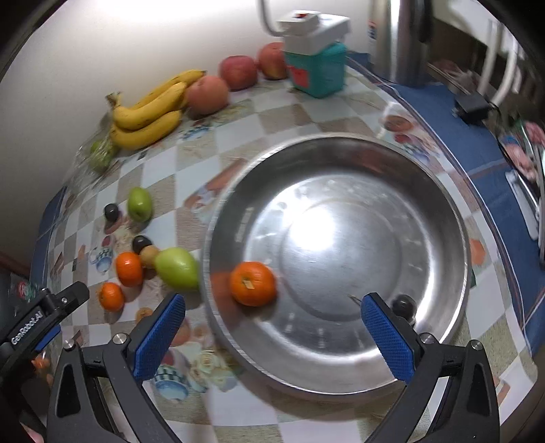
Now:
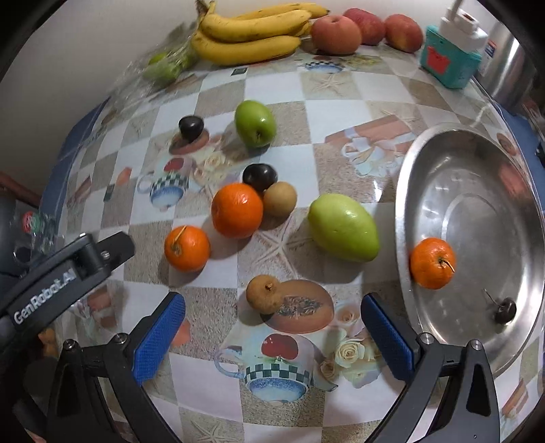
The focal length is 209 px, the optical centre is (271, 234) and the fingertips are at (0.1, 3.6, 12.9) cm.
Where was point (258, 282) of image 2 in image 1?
[139, 312]
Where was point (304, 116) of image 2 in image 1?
[173, 187]
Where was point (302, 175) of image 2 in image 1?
[168, 236]
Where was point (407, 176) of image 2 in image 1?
[215, 218]
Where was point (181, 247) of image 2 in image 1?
[103, 295]
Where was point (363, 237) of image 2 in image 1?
[183, 274]
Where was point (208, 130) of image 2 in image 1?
[122, 212]
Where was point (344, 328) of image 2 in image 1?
[199, 342]
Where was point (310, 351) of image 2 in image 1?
[181, 359]
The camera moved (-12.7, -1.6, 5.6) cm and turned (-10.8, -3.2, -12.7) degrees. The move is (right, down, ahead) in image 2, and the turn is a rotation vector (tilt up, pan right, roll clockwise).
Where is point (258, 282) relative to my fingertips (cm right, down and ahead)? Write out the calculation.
Match in image 1: (139, 312)
Lens distortion: too large to triangulate
Depth by eye ≈ 13.3 cm
Right of the camera = (x - centre x) · depth / focal length = (258 - 271) · 13.3 / 209 = -0.8 cm
Down from the camera = (y - centre y) · depth / focal length = (282 - 234) · 13.3 / 209 = 3.1 cm
From the fingertips = (right, down, depth) - fingertips = (-0.8, 3.1, 13.3) - (0.1, 3.6, 12.9) = (-0.9, -0.5, 0.4) cm
Is that point where the fingertips would close? maybe
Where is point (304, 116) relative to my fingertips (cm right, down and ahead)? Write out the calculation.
Match in image 1: (173, 187)
Lens distortion: too large to triangulate
Depth by eye ≈ 18.4 cm
Right of the camera ≈ 3.3 cm
Down from the camera ≈ -11.8 cm
From the fingertips = (right, down, depth) - fingertips = (3.3, -11.8, 18.4) - (0.1, 3.6, 12.9) = (3.2, -15.4, 5.5) cm
Is that point where the fingertips would close? no
